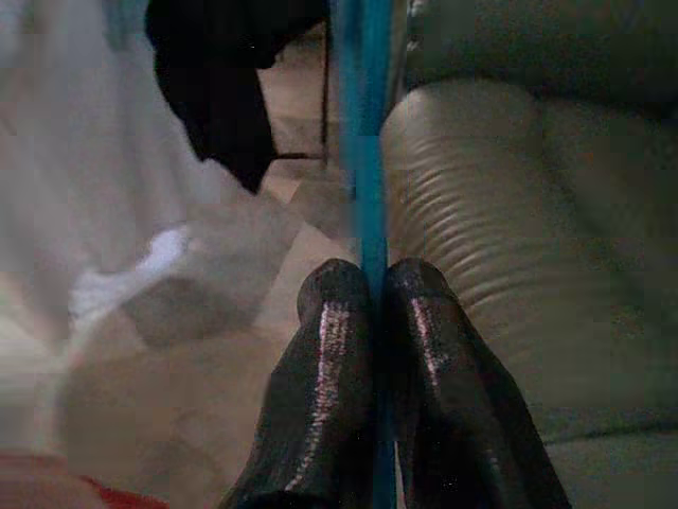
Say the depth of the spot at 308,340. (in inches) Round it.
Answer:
3
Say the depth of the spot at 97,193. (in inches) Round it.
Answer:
27
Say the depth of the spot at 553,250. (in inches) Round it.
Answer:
18
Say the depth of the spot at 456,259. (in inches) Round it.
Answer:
18
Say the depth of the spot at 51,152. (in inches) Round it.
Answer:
22
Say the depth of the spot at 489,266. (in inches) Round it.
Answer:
18
